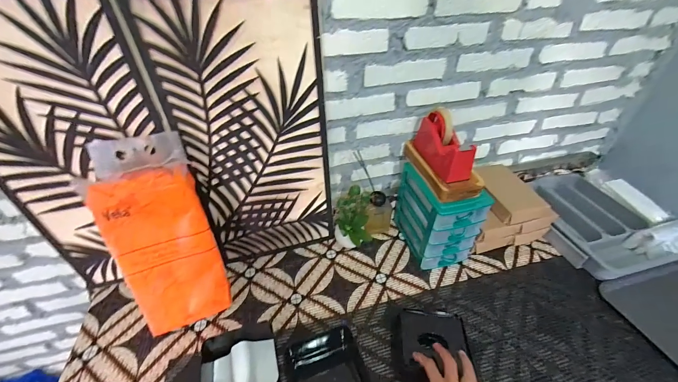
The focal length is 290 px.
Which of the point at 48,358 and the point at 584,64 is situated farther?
the point at 48,358

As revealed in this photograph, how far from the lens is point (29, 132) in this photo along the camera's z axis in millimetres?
477

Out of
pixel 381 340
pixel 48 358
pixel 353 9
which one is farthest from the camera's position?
pixel 48 358

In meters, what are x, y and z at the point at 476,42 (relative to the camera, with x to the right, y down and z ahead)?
(0.297, -0.322, 0.623)

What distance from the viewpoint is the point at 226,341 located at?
1.818 feet

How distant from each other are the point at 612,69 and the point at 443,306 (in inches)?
29.80

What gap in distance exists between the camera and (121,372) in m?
0.56

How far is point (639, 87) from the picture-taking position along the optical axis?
0.81m

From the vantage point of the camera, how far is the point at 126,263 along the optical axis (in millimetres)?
525

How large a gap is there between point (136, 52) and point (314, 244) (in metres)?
0.56

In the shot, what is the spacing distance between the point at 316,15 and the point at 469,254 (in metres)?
0.66

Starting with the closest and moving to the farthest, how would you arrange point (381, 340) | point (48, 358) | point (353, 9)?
point (353, 9) < point (381, 340) < point (48, 358)

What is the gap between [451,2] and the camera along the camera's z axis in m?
0.56

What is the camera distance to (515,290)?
677 mm

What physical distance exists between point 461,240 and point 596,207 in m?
0.45

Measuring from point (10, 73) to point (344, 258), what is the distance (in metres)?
0.70

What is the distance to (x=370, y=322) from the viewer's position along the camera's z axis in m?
0.63

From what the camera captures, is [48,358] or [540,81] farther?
[48,358]

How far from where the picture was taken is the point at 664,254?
0.68 m

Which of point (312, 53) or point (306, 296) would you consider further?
point (306, 296)

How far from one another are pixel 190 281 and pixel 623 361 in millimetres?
866

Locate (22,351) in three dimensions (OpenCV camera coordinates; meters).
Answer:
(-0.938, 0.475, 0.852)

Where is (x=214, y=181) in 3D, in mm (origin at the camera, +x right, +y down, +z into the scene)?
(-269, -19, 622)
